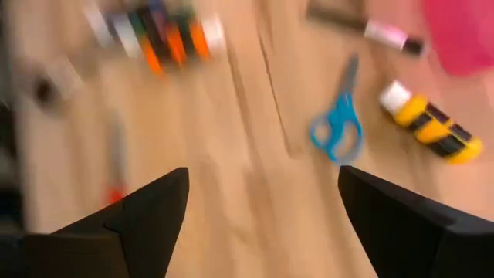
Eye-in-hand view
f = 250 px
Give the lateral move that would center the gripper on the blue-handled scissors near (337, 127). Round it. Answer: 9 centimeters to the right.
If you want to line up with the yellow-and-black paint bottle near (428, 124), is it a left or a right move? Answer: Right.
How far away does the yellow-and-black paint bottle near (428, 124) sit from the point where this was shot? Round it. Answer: 24 centimeters.
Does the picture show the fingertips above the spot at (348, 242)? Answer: Yes.
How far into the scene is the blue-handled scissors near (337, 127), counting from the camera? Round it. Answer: 29 centimeters.
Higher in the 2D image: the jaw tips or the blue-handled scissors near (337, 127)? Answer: The blue-handled scissors near (337, 127).
